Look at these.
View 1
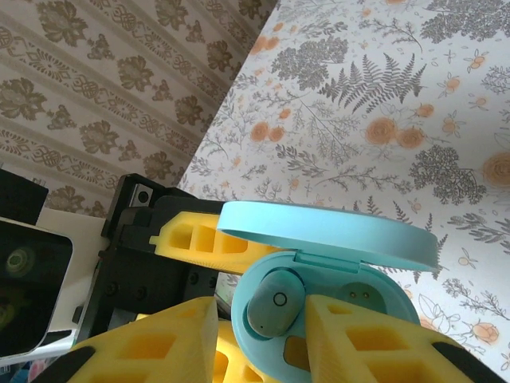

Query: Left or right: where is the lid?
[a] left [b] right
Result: b
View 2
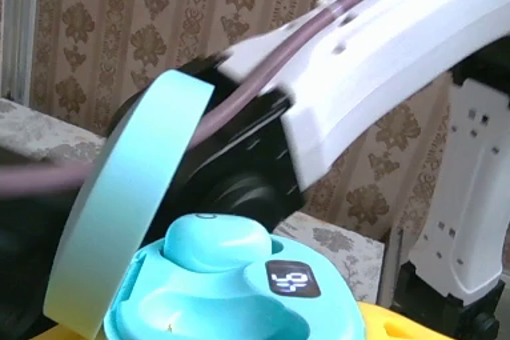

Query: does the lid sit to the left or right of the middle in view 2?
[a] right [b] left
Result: b
